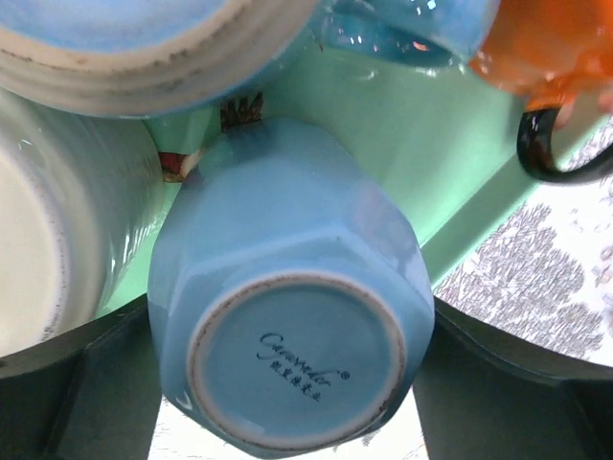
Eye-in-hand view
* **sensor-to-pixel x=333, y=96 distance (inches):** 7
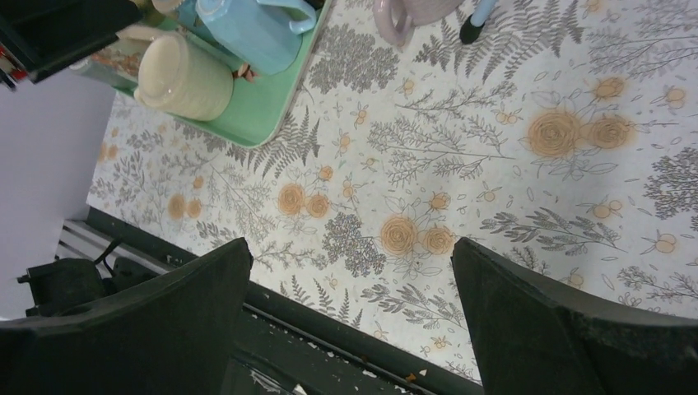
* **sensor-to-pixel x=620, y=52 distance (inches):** 12
